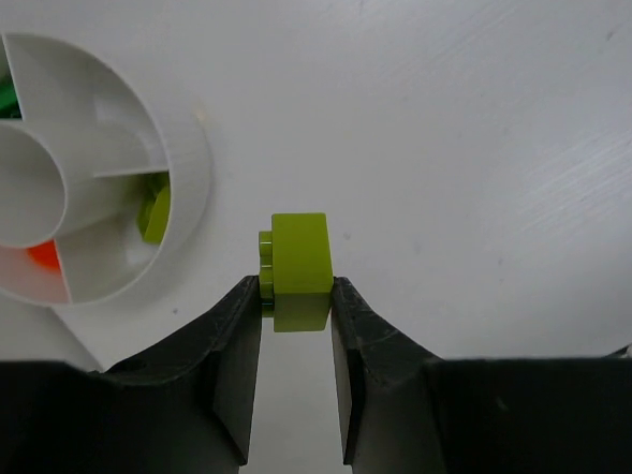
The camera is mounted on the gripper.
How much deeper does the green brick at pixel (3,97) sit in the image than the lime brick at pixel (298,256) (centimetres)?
10.3
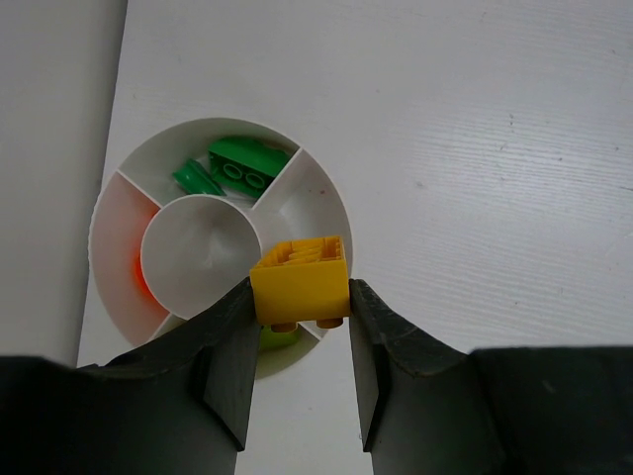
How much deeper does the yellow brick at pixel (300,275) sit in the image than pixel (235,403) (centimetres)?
2.1
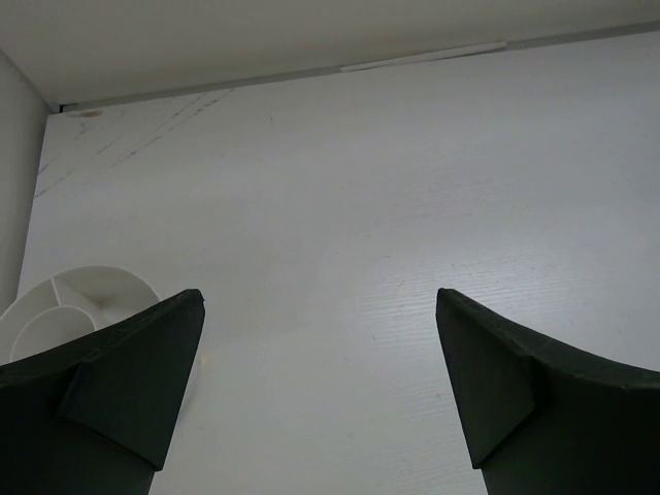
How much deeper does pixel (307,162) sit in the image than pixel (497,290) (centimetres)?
7.0
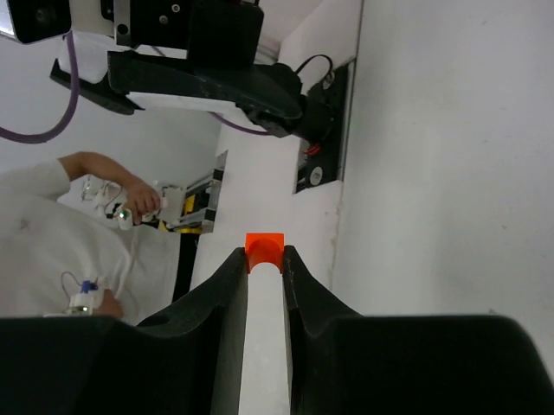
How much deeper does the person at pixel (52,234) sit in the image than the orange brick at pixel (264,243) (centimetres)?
79.7
